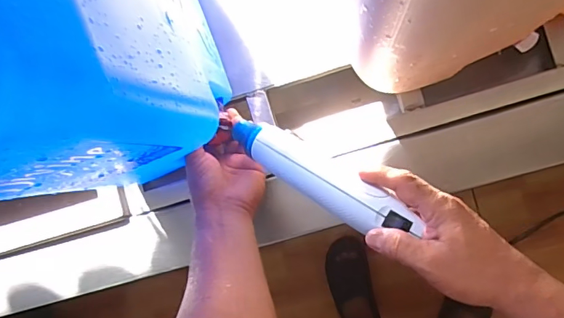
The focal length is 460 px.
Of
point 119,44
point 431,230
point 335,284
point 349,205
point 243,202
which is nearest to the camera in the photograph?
point 119,44

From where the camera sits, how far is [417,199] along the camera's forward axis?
0.36 meters

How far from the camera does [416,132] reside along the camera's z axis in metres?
0.53

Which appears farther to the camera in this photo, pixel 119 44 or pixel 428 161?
pixel 428 161

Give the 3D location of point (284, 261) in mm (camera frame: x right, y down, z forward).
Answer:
(6, 267, 1187)

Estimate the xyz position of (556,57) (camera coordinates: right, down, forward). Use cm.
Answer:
(30.6, -11.4, 50.7)

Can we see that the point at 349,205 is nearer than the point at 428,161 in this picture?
Yes

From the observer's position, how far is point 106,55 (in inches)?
9.25

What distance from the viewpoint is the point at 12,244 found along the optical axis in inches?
25.05

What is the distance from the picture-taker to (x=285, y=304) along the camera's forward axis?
119.1 centimetres

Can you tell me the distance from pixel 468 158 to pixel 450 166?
22 millimetres

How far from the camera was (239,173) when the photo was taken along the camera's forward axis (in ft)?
1.66

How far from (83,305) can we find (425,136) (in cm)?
111.4

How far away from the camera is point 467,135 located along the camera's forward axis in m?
0.52

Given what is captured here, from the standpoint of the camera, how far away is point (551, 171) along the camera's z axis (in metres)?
1.11

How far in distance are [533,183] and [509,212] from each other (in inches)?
3.60

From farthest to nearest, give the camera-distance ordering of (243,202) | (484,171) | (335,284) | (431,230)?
(335,284), (484,171), (243,202), (431,230)

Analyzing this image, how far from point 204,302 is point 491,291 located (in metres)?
0.21

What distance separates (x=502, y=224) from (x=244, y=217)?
3.019 feet

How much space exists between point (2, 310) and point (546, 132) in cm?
72.5

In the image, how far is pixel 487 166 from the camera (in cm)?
52.4

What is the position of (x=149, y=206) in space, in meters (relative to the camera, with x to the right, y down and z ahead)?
(-0.169, 0.061, 0.582)

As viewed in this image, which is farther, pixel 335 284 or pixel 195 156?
pixel 335 284
